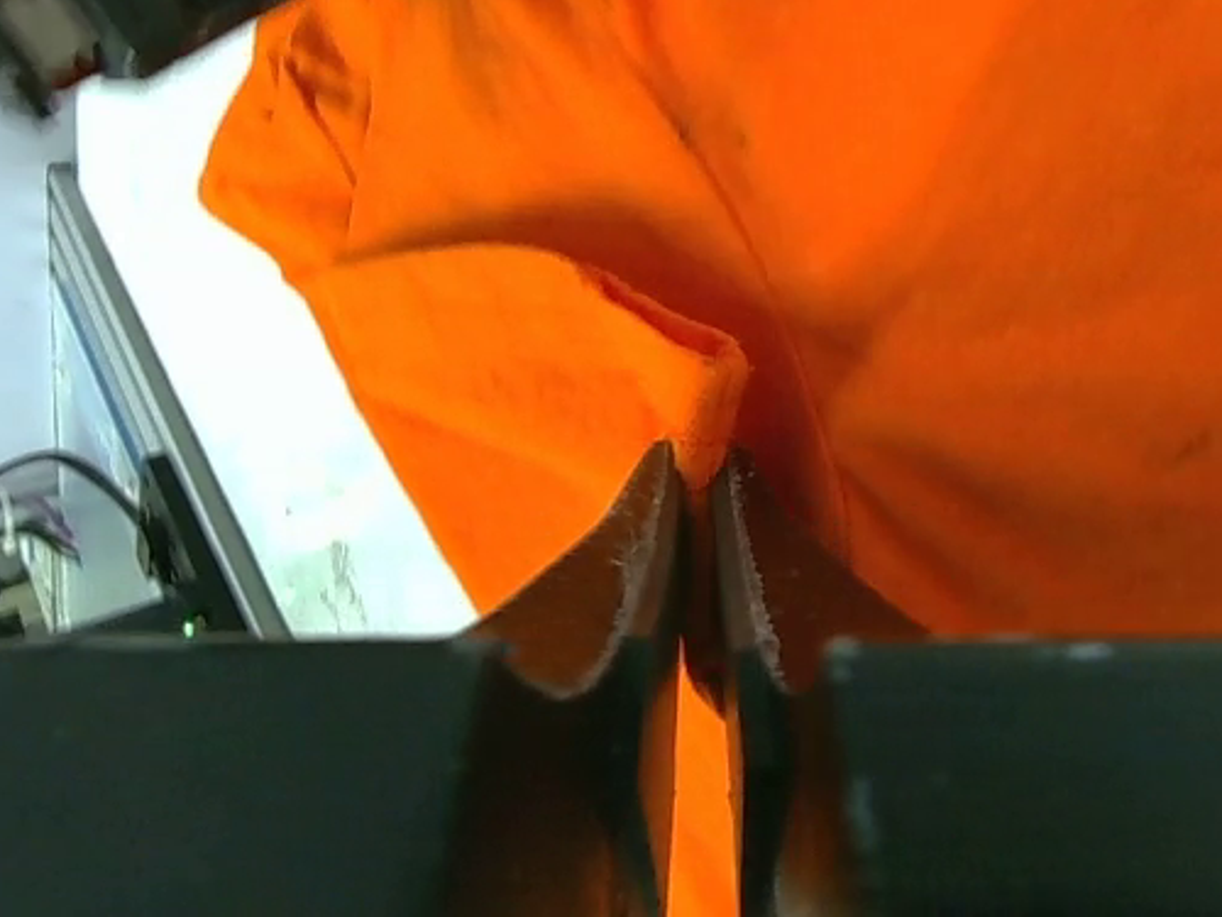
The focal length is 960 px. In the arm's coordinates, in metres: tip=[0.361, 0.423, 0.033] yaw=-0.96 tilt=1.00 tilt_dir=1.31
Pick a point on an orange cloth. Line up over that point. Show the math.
Orange cloth: pixel (817, 123)
Spot straight below the gripper: (699, 466)
Offset right in the image: about 0.015 m
Offset up in the image: about 0.052 m
Image right, in the arm's axes = (cos(yaw), sin(yaw)) = (cos(-0.96), sin(-0.96)) = (0.574, -0.819)
Image up, in the arm's axes = (-sin(yaw), cos(yaw)) = (0.819, 0.574)
Move = offset right * image right + offset up * image up = 0.015 * (0.574, -0.819) + 0.052 * (0.819, 0.574) = (0.051, 0.018) m
Target = tip + move = (0.361, 0.423) + (0.051, 0.018) = (0.412, 0.441) m
Length of the move = sqrt(0.051^2 + 0.018^2) = 0.054 m
Lined up before moving (within 0.02 m)? 0.054 >= 0.02, so no
